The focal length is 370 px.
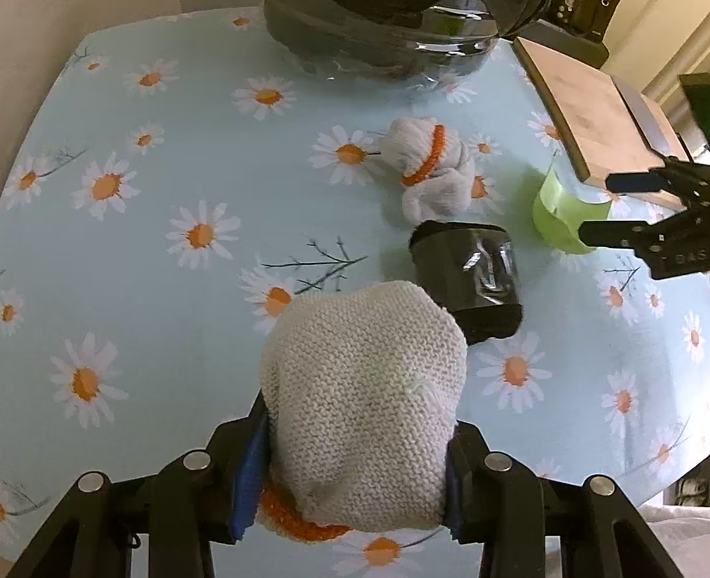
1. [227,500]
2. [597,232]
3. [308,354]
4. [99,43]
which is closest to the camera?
[227,500]

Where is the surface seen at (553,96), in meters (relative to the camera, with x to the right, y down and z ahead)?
(0.238, -0.232, 0.350)

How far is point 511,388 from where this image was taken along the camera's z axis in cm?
24.1

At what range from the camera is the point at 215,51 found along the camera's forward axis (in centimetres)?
30.6

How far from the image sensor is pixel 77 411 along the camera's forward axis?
0.605 ft

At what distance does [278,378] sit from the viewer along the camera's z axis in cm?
9.7

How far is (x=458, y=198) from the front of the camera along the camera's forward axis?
0.25 m

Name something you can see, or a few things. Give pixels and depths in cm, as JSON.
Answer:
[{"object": "rolled white knit sock", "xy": [364, 408], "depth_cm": 8.3}]

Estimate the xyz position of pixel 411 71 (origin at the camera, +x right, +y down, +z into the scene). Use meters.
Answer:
(0.050, -0.189, 0.278)

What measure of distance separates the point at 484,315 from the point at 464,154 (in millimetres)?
126

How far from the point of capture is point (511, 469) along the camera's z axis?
72 millimetres

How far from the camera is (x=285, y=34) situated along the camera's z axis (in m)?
0.26

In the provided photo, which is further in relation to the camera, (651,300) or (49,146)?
(651,300)

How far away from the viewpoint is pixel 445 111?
1.051 feet

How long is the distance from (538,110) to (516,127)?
0.06 meters

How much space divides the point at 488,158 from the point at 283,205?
0.628ft

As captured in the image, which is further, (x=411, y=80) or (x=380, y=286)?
(x=411, y=80)

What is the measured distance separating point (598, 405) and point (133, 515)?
0.32 m
